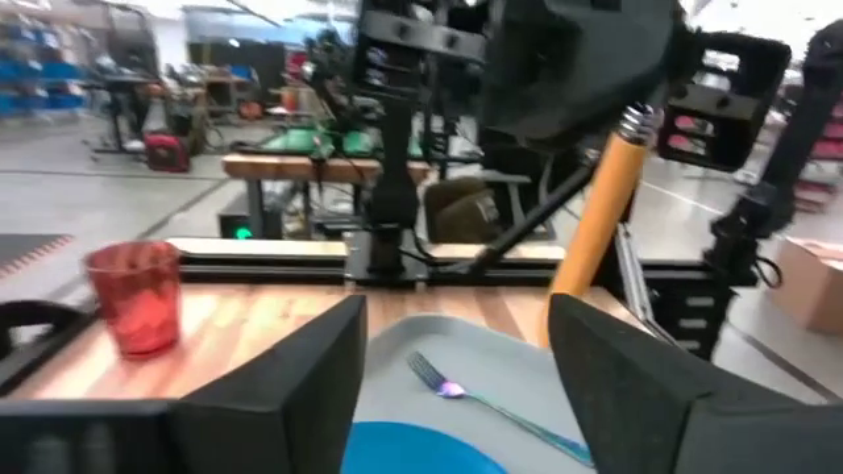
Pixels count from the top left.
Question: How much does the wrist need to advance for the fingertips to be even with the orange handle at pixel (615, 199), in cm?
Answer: 8.4

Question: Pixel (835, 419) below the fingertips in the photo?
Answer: yes

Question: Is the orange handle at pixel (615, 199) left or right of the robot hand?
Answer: right

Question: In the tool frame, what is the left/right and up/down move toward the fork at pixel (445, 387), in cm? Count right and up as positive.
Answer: [1.2, -24.6]

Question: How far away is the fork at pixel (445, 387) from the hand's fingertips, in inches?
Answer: 14.5

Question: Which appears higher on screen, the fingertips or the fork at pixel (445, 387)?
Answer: the fingertips

